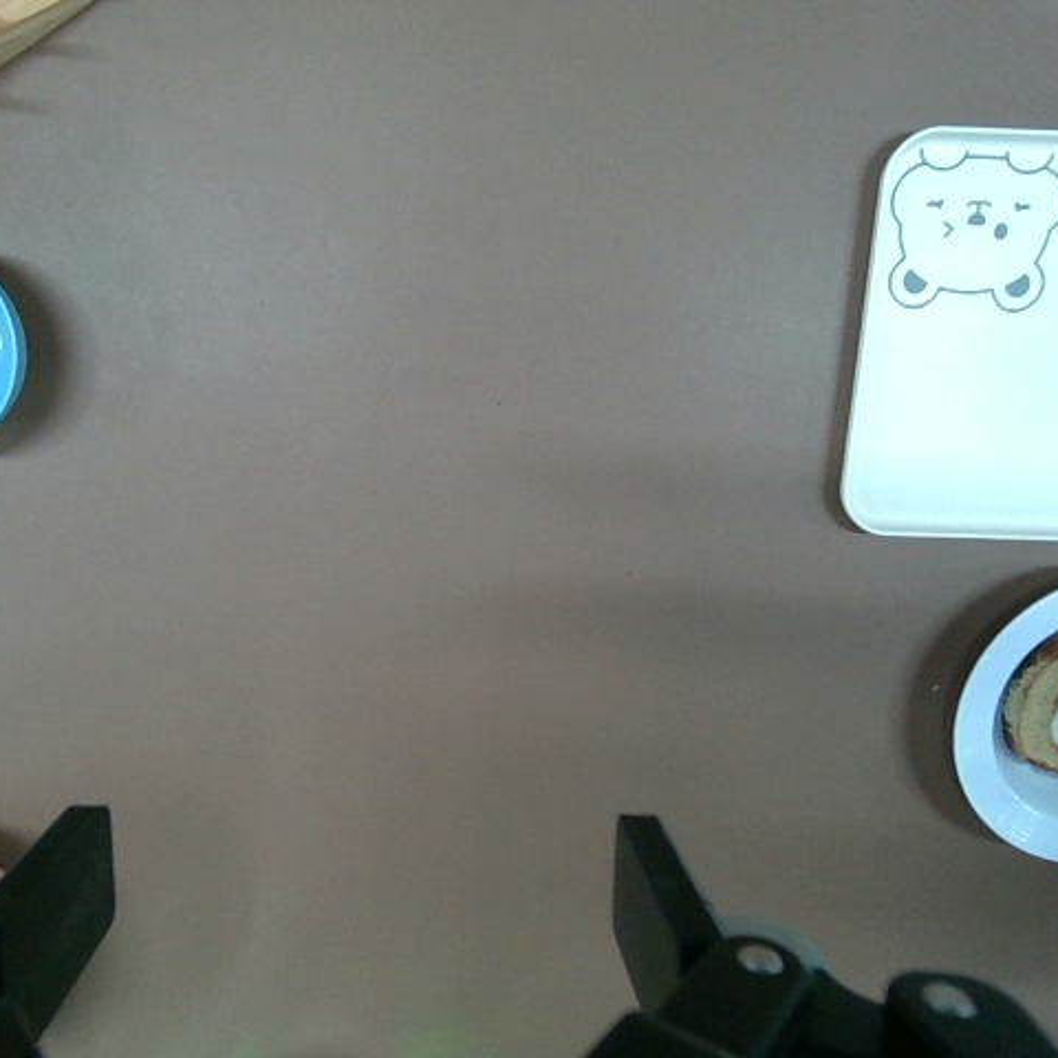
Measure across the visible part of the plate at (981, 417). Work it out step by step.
Real size ≈ 27.0 cm
Edge pixels: (978, 128), (978, 536)
Apparent size = 536 - 128 = 408 px
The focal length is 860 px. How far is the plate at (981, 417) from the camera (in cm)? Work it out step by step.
Distance from the camera = focal length · real size / apparent size = 860 · 27.0 / 408 = 56.9 cm
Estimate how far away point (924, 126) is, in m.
0.549
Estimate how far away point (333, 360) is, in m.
0.577
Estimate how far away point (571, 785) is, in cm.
63.7
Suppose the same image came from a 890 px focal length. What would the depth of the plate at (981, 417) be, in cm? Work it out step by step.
Distance from the camera = focal length · real size / apparent size = 890 · 27.0 / 408 = 58.9 cm
